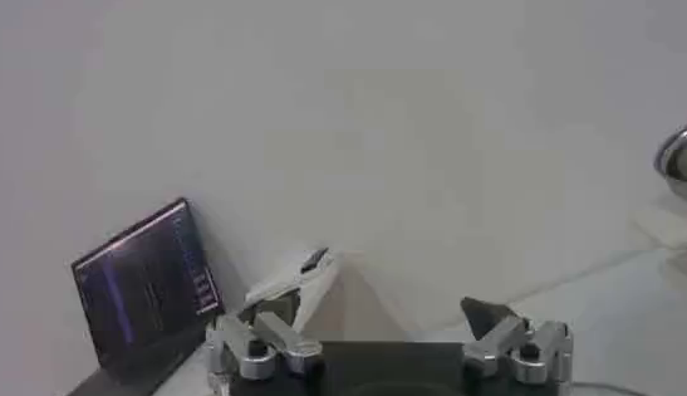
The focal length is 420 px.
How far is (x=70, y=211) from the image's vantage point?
94.7cm

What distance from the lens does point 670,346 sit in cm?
46.3

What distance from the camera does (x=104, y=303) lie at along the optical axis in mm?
920

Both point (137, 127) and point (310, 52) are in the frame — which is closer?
point (310, 52)

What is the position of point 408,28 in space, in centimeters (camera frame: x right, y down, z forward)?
(10.7, -27.5, 67.1)

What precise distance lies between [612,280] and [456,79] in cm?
40.7

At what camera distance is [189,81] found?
79.9 centimetres

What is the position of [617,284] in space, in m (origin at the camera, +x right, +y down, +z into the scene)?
(0.424, 0.134, 0.614)

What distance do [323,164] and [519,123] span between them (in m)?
0.345

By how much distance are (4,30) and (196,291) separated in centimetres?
65.3

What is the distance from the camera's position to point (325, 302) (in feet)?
2.657

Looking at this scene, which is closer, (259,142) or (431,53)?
(431,53)

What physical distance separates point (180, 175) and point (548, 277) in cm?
72.7

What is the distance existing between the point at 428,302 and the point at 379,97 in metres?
0.389

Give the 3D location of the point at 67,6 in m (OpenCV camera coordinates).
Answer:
(-0.530, -0.367, 0.827)

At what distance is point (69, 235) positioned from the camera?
0.965m

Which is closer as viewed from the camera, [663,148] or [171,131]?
[663,148]

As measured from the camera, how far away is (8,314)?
1076 mm

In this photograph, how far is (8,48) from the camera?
2.899 feet

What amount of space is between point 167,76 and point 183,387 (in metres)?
0.559

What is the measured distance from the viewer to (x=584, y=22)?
0.597 metres

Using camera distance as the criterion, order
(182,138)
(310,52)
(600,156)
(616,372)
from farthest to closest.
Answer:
(182,138) → (310,52) → (600,156) → (616,372)

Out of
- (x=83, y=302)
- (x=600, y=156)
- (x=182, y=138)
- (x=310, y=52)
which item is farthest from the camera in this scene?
(x=83, y=302)
